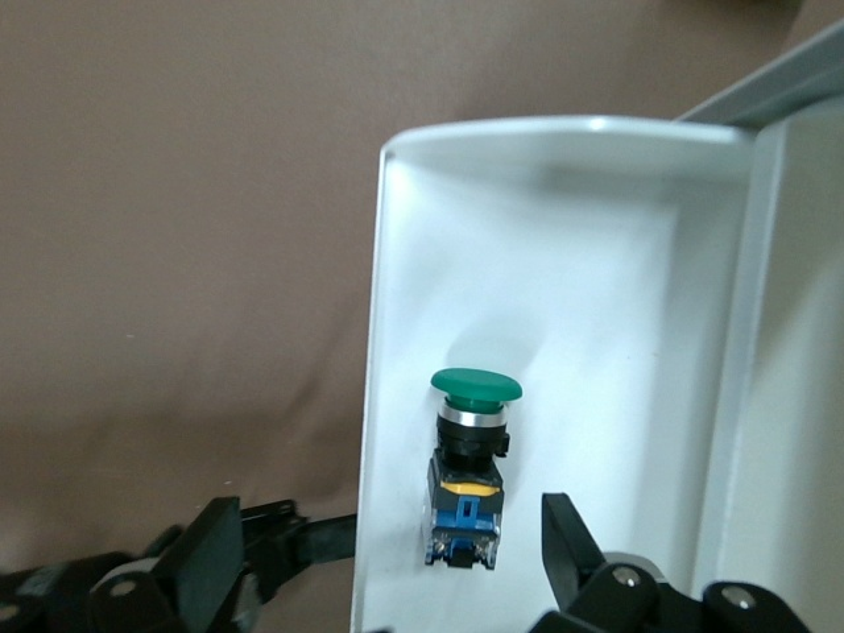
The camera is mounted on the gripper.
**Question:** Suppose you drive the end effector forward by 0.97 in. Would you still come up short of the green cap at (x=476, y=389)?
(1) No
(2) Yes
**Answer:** 2

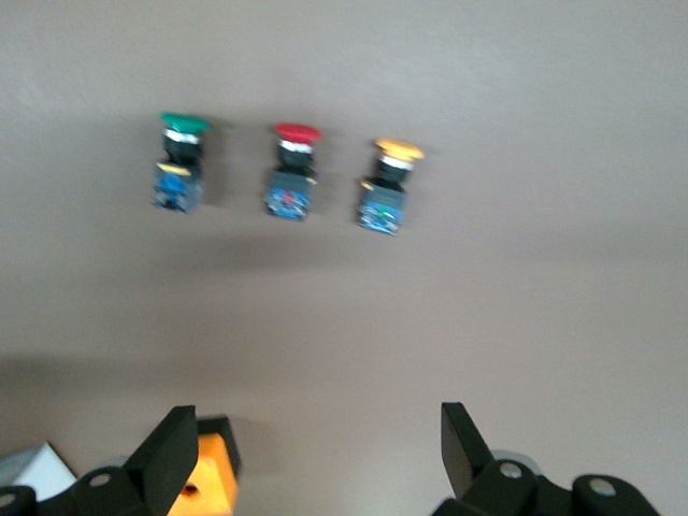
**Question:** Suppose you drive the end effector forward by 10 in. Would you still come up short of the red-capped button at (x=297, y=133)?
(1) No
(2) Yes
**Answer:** 1

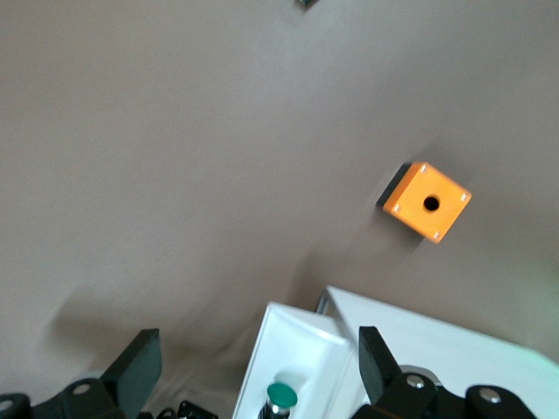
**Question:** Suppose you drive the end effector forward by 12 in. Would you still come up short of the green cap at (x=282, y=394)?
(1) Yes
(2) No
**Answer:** 2

